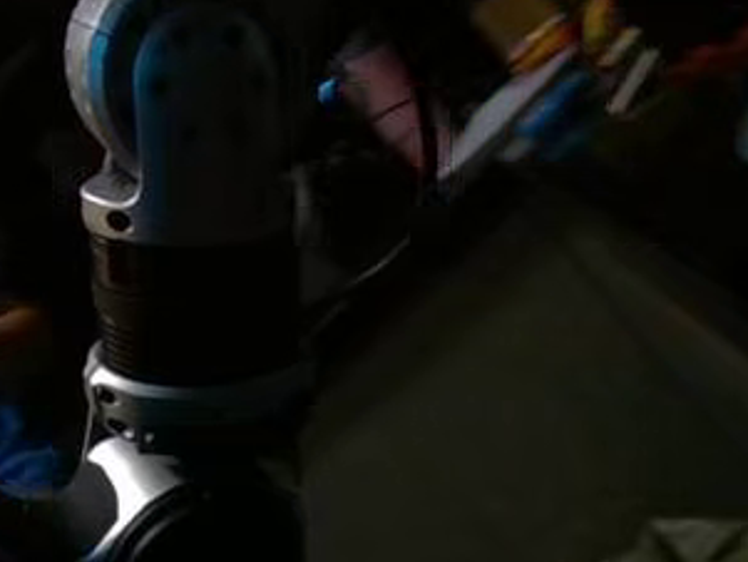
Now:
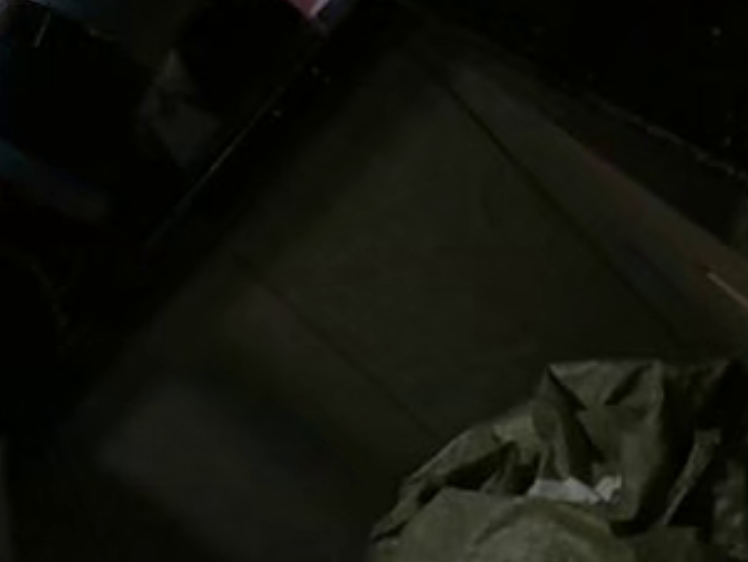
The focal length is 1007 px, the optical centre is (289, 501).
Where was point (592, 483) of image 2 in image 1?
out of view
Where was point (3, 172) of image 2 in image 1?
moved
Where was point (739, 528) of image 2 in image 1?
out of view
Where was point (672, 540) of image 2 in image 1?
out of view
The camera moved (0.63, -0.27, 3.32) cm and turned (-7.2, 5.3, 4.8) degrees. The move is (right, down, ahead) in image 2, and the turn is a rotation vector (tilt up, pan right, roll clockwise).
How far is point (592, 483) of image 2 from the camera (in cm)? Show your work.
Match in image 1: out of view, so can't triangulate
Depth ~ 95.9 cm
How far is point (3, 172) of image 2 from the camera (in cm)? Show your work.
Match in image 1: it moved, so can't triangulate
Depth ~ 28.4 cm
